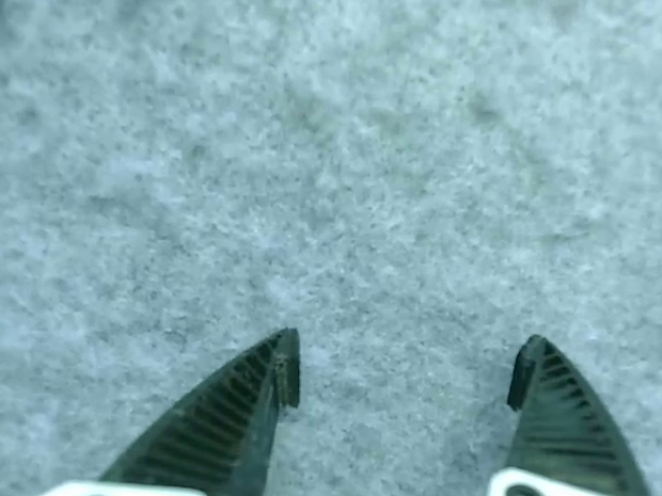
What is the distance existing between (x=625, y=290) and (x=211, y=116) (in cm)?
11.7

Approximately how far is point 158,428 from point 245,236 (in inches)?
1.97

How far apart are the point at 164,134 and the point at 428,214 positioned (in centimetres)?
6.9

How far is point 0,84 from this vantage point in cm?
11.8

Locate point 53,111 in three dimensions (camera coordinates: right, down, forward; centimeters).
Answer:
(-6.8, -3.3, 11.9)

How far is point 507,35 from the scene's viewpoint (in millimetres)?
125

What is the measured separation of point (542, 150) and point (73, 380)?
13.2 cm

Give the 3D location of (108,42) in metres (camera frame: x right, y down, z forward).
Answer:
(-0.054, -0.050, 0.119)

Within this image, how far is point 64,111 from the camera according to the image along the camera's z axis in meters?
0.12

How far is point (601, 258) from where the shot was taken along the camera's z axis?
4.99 inches

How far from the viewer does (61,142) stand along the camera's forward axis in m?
0.12

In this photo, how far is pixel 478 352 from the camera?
12.5 cm

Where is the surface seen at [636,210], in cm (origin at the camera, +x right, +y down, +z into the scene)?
(8.1, -1.0, 12.7)

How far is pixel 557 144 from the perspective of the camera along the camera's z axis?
12.6 centimetres

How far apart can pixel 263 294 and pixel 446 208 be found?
0.171ft

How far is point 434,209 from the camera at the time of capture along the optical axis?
0.406 feet

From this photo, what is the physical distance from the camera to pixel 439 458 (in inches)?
4.91

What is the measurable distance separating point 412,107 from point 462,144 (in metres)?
0.02
